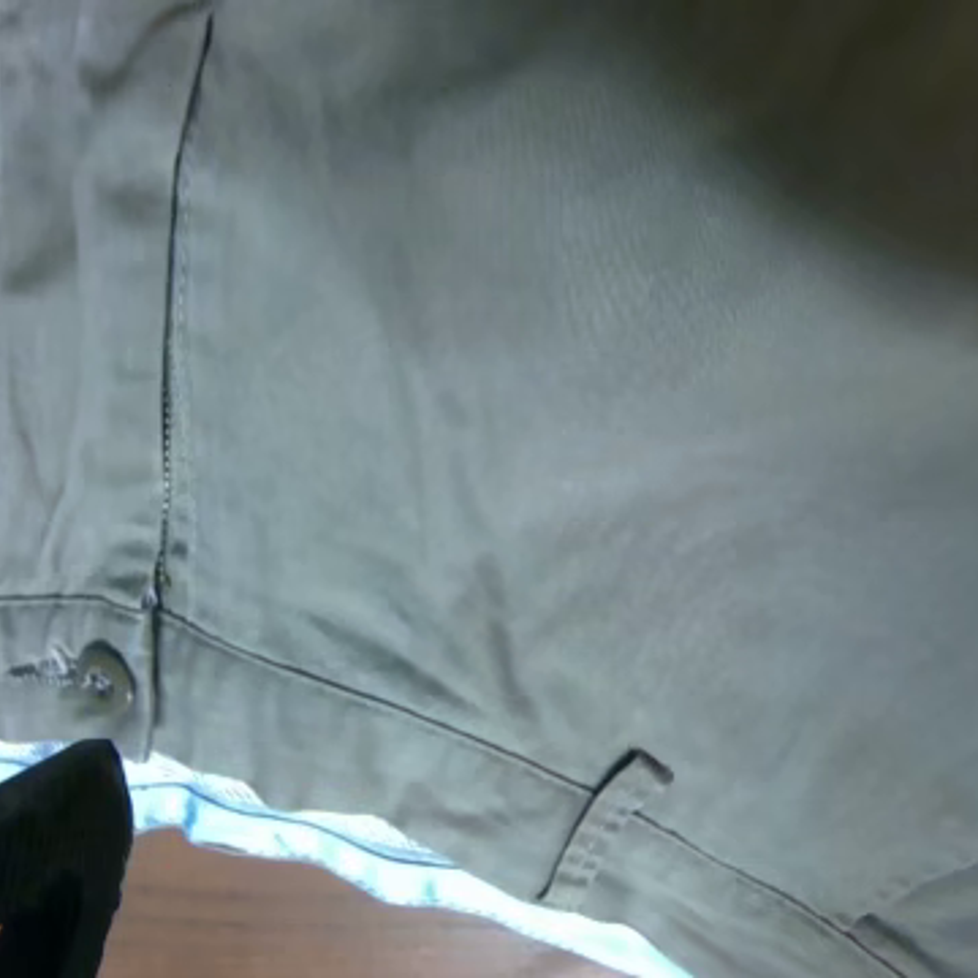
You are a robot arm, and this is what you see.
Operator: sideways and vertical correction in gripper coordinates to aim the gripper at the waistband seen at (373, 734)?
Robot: Left: 0.042 meters; down: 0.066 meters.
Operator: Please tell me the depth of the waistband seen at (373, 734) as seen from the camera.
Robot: 0.203 meters.
